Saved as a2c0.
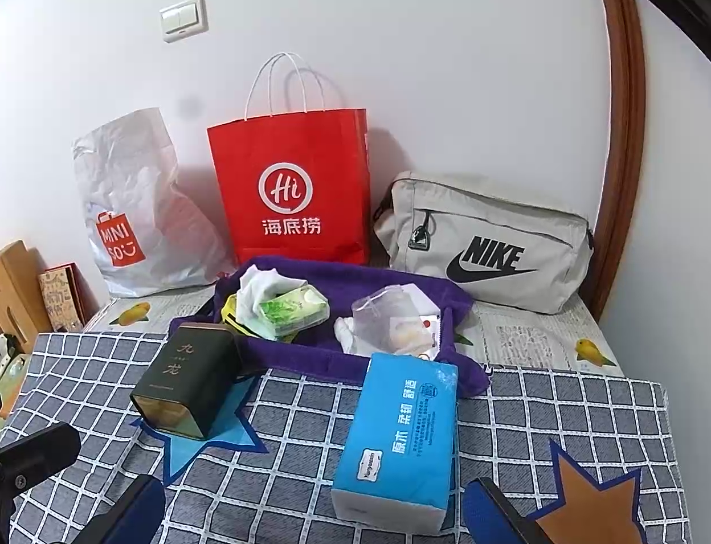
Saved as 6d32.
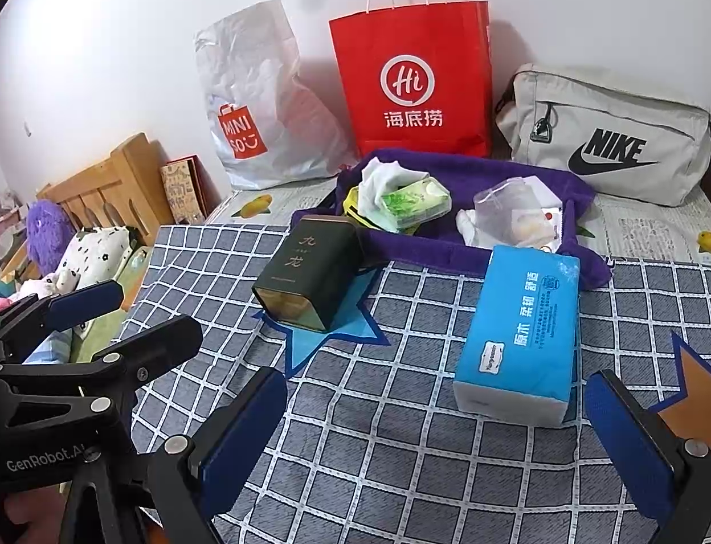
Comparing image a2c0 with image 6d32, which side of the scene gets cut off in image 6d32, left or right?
Right
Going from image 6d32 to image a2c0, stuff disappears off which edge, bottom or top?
Bottom
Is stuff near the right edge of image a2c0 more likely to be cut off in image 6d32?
Yes
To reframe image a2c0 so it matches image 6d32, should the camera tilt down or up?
Down
